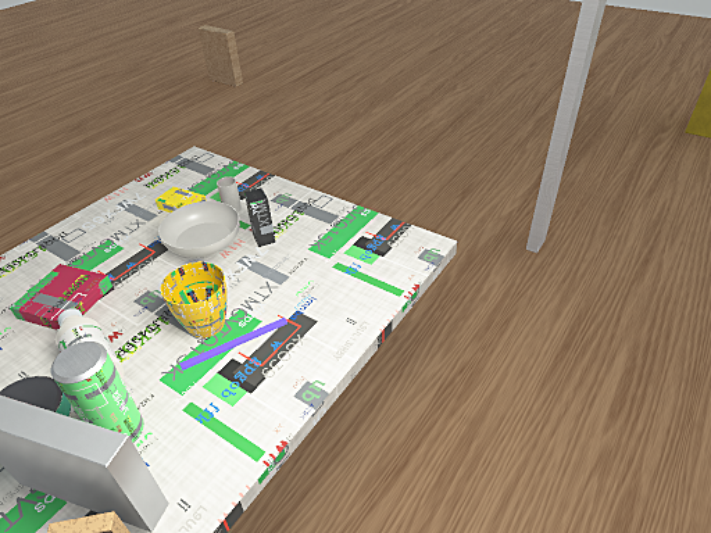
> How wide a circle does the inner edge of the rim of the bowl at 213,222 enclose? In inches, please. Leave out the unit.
4.9
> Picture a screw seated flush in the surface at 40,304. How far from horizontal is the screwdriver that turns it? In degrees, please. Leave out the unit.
90
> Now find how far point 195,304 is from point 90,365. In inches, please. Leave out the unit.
6.2
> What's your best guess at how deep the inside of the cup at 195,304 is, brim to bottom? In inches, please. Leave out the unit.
3.0
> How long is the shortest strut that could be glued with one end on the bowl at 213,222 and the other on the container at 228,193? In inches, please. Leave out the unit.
0.8
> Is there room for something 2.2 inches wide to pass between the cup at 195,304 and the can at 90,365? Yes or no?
Yes.
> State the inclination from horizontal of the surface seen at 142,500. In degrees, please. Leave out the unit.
90
